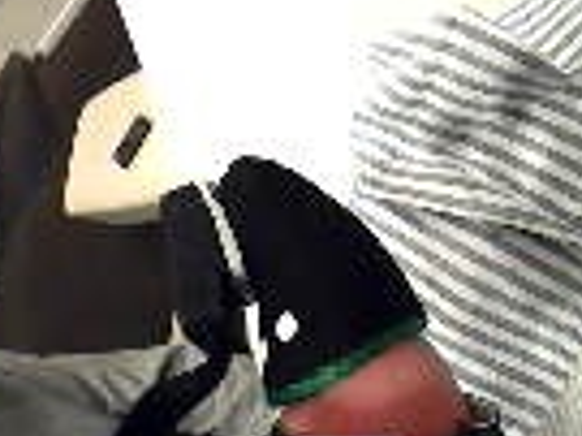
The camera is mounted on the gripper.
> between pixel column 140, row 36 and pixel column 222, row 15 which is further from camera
pixel column 140, row 36
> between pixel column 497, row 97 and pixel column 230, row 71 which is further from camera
pixel column 230, row 71
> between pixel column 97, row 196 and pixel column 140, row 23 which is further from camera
pixel column 97, row 196
